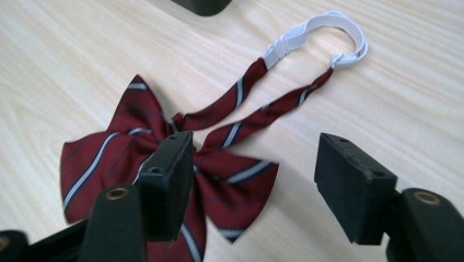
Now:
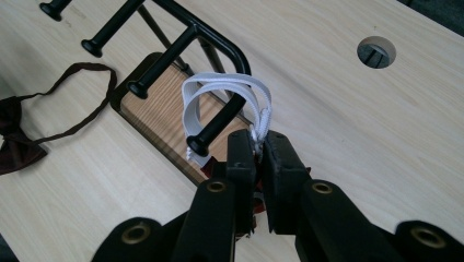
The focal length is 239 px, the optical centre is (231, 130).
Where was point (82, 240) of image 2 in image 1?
[15, 97]
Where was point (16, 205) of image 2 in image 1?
out of view
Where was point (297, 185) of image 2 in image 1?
on the gripper
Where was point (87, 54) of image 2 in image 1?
out of view
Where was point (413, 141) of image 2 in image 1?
out of view
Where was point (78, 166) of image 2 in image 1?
[16, 14]
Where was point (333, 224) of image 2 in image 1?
on the gripper
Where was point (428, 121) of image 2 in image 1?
out of view
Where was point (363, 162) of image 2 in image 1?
out of view
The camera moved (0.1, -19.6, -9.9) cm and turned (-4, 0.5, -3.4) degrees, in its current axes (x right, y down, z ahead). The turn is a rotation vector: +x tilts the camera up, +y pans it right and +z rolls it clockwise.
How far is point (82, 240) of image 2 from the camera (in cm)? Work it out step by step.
Match in image 1: (15, 97)
Lens distortion: small
With the camera's turn undone = (15, 97) rotated by (4, -0.5, 3.4) degrees = (11, 66)
Disparity in y = 66 − 240 = -174 px
Pixels from centre = 66 − 130 = -64 px
Depth = (focal length × move down − pixels from centre × move ahead) ÷ disparity = (239 × (-19.6) − (-64) × (-9.9)) ÷ (-174) = (-4684.4 − 633.6) ÷ (-174) = -5318 ÷ (-174) = 30.6 cm
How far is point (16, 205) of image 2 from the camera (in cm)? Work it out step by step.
Match in image 1: out of view, so can't triangulate
Depth ≈ 32.3 cm
